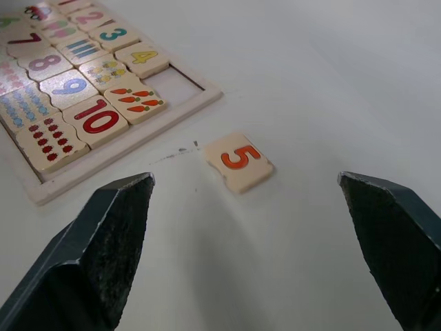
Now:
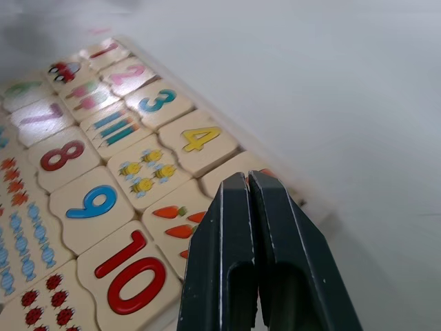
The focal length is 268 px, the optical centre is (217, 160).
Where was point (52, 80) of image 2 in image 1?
[28, 17]
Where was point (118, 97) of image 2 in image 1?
[83, 31]
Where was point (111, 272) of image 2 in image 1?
[85, 117]
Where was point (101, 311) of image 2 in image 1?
[80, 132]
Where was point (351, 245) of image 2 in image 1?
[226, 107]
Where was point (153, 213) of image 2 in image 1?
[110, 91]
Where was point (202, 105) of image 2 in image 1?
[145, 39]
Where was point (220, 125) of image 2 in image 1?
[157, 50]
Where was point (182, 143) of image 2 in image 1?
[131, 59]
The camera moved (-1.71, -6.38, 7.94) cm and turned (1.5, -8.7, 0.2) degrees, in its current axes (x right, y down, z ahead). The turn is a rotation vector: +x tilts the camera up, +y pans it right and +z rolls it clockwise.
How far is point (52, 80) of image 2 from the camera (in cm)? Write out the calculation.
In image 1: (28, 17)
Lens distortion: small
Without the rotation = (28, 17) rotated by (-1.5, 8.7, -0.2) degrees = (85, 38)
Shift in y = 38 − 80 = -42 px
Pixels from centre = 38 − 160 = -122 px
Depth = (focal length × move down − pixels from centre × move ahead) / shift = (268 × (-6.38) − (-122) × 7.94) / (-42) = (-1709.84 − (-968.68)) / (-42) = -741.16 / (-42) = 17.6 cm
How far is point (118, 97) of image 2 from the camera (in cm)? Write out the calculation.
In image 1: (83, 31)
Lens distortion: small
Without the rotation = (83, 31) rotated by (-1.5, 8.7, -0.2) degrees = (131, 47)
Shift in y = 47 − 97 = -50 px
Pixels from centre = 47 − 160 = -113 px
Depth = (focal length × move down − pixels from centre × move ahead) / shift = (268 × (-6.38) − (-113) × 7.94) / (-50) = (-1709.84 − (-897.22)) / (-50) = -812.62 / (-50) = 16.3 cm
